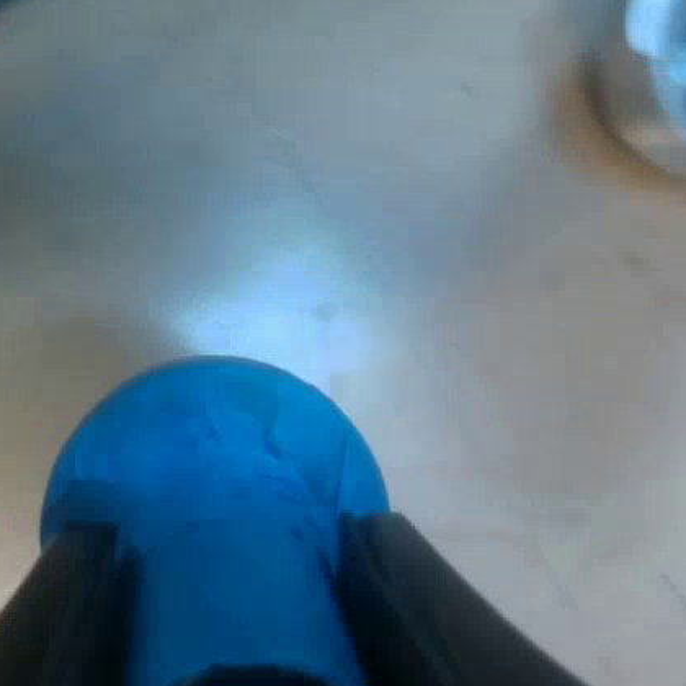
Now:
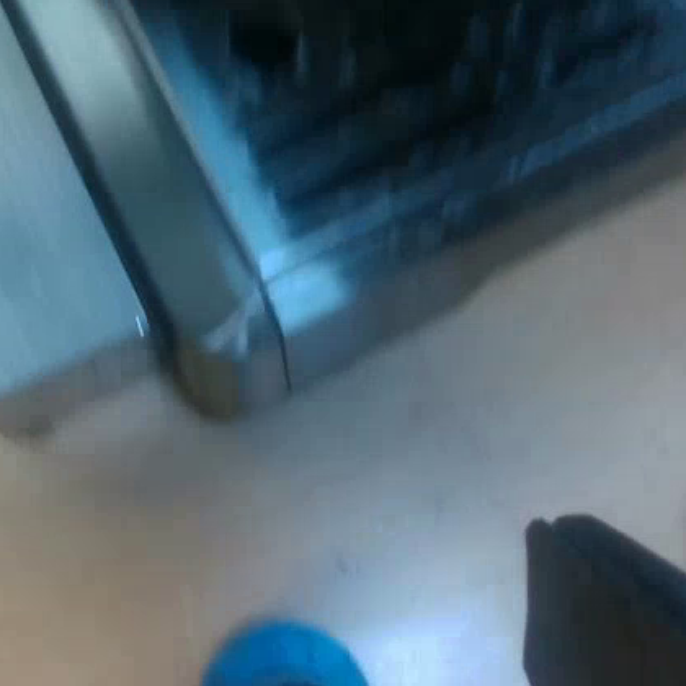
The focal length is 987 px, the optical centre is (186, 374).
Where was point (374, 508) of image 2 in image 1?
[124, 175]
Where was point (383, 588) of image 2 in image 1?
[143, 280]
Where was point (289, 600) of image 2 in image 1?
[21, 310]
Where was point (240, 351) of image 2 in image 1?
out of view
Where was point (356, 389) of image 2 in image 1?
[84, 2]
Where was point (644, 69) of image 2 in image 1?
out of view
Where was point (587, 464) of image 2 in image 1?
[399, 83]
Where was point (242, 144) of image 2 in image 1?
out of view
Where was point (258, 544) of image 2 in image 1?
out of view
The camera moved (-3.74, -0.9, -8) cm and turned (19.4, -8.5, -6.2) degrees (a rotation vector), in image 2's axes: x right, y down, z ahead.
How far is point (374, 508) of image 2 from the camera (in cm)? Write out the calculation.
In image 1: (124, 175)
Lens distortion: small
With the camera's turn undone = (124, 175) rotated by (-19.4, 8.5, 6.2) degrees = (275, 515)
Parallax in x = 275 − 374 = -99 px
Pixels from centre = 275 − 186 = 89 px
Depth = (focal length × move right − pixels from centre × move ahead) ÷ parallax = (987 × (-3.74) − 89 × (-8)) ÷ (-99) = (-3691.38 − (-712)) ÷ (-99) = -2979.38 ÷ (-99) = 30.1 cm
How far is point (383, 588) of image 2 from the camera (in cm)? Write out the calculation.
In image 1: (143, 280)
Lens distortion: small
With the camera's turn undone = (143, 280) rotated by (-19.4, 8.5, 6.2) degrees = (284, 624)
Parallax in x = 284 − 383 = -99 px
Pixels from centre = 284 − 186 = 98 px
Depth = (focal length × move right − pixels from centre × move ahead) ÷ parallax = (987 × (-3.74) − 98 × (-8)) ÷ (-99) = (-3691.38 − (-784)) ÷ (-99) = -2907.38 ÷ (-99) = 29.4 cm
